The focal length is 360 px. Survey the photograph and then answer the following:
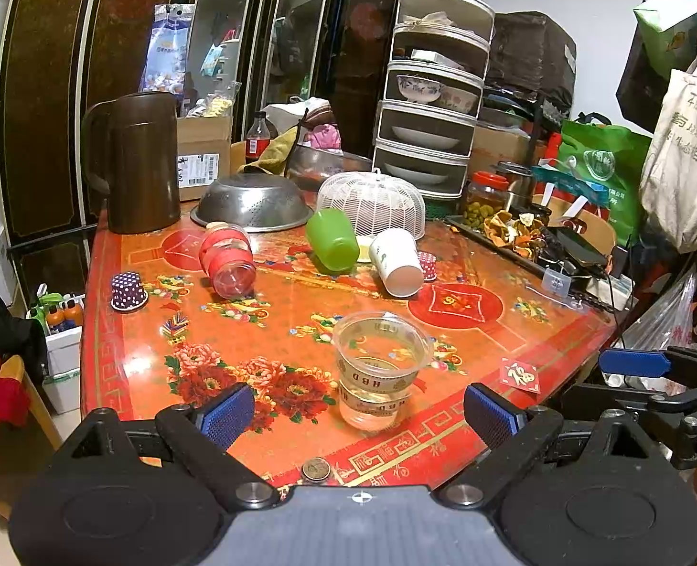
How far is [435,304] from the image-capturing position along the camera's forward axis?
1.588ft

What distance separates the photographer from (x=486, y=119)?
43.15 inches

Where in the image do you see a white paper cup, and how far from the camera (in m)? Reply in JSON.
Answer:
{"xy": [397, 263], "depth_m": 0.453}

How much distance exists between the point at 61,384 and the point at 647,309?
179.3 cm

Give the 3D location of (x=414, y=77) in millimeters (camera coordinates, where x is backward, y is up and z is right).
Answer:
(-674, 452, 139)

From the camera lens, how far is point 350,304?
45.4 centimetres

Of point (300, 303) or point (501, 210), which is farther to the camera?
point (501, 210)

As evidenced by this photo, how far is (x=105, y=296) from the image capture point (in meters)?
0.392

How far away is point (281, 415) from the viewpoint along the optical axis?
281mm

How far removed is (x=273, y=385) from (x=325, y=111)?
75.1 cm

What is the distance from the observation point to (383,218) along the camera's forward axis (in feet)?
2.059

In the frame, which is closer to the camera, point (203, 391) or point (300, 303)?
point (203, 391)

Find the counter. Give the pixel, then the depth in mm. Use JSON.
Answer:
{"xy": [120, 349], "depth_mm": 313}

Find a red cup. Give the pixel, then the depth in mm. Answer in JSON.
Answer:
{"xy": [228, 266], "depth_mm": 394}

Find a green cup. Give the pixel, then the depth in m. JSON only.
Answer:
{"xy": [332, 240], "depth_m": 0.494}

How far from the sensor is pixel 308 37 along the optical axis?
119.3cm

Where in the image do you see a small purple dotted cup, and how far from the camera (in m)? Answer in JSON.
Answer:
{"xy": [128, 291], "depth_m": 0.363}

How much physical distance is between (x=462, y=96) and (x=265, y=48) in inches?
32.66

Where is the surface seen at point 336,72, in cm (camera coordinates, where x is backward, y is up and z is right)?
(-132.1, 89.7, -5.6)

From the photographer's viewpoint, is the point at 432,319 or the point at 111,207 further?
the point at 111,207

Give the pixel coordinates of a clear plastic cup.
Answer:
(380, 368)

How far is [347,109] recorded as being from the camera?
144.9 centimetres

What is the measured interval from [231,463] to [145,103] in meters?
0.652
